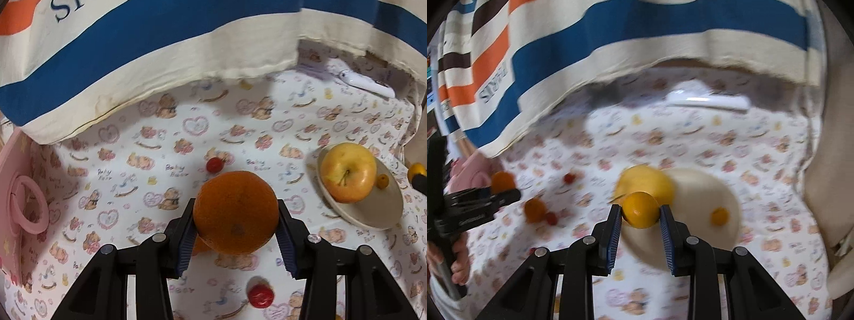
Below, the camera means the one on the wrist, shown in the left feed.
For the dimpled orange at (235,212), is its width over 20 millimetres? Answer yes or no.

Yes.

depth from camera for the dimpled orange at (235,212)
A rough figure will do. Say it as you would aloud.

Ninety-one millimetres.

